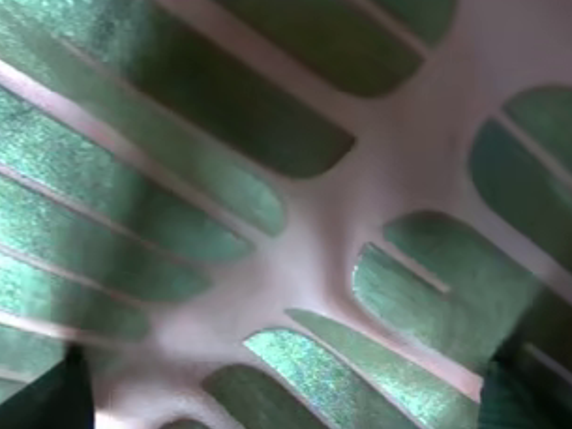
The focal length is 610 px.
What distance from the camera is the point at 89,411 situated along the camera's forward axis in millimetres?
96

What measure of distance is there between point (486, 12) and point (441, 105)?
12 millimetres

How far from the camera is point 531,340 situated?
0.285 ft

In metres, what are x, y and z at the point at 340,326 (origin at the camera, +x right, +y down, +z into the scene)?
(0.008, 0.017, 0.092)

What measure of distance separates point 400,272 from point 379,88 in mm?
27

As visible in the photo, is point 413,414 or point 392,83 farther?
point 413,414

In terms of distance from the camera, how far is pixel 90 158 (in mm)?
84

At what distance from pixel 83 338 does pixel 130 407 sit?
0.050 feet

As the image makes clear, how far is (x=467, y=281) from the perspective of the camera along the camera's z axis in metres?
0.084

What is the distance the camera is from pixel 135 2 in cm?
7.2

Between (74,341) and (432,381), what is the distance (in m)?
0.058

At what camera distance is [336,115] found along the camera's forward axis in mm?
76

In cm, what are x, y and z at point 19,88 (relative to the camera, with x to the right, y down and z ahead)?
(-3.6, -1.7, 8.1)

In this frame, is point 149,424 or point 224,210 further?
point 149,424

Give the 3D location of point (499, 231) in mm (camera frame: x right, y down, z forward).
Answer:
(28, 2, 80)

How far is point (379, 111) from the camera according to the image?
75 mm

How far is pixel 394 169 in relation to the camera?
0.257 feet

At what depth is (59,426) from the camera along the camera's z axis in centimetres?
8.3

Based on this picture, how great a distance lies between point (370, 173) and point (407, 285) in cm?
1.8
